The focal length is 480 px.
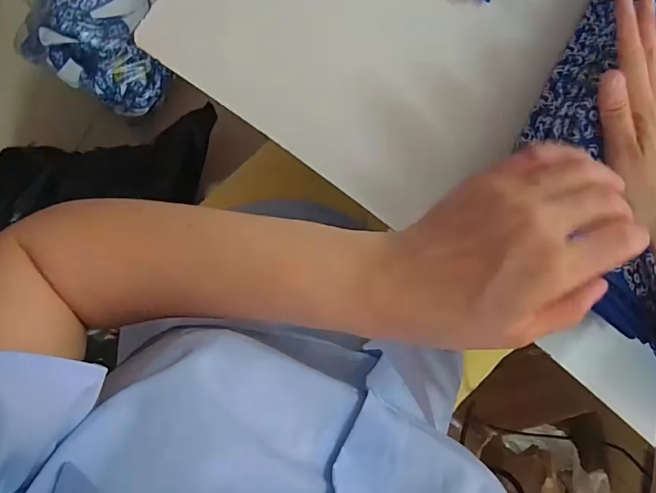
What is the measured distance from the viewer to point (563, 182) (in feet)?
0.649

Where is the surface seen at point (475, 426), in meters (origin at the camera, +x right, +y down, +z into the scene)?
(0.246, 0.298, 0.734)

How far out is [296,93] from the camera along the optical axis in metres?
0.293

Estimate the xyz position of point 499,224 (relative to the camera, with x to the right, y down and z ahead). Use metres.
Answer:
(0.072, -0.010, 0.193)

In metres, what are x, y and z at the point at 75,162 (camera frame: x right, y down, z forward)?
(-0.461, -0.162, 0.780)

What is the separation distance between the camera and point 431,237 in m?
0.211

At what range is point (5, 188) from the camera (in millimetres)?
763

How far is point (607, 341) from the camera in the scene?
0.357 metres

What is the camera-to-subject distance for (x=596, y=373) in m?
0.360

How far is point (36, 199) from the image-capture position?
2.500ft

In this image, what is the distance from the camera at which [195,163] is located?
0.822 m

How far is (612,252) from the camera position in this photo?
0.184 metres
